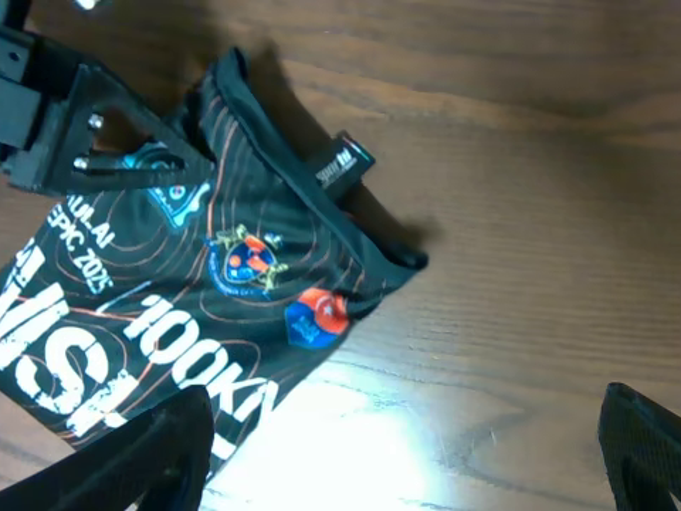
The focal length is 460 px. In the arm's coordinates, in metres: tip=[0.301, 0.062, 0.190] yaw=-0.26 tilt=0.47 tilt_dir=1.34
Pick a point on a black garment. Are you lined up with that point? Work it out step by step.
Black garment: pixel (175, 288)
Where the gripper would land: (409, 321)
Error right in the picture ≈ -0.146 m
Error up in the picture ≈ 0.021 m
Picture right, in the arm's axes = (cos(yaw), sin(yaw)) = (cos(-0.26), sin(-0.26)) = (0.966, -0.257)
Picture up, in the arm's axes = (-sin(yaw), cos(yaw)) = (0.257, 0.966)
Move = error right × picture right + error up × picture up = -0.146 × (0.966, -0.257) + 0.021 × (0.257, 0.966) = (-0.136, 0.058) m
New position = tip + move = (0.301, 0.062) + (-0.136, 0.058) = (0.165, 0.120) m
Length of the move = √((-0.136)² + 0.058²) = 0.148 m
Lined up (within 0.02 m)? 0.148 ≥ 0.02, so no
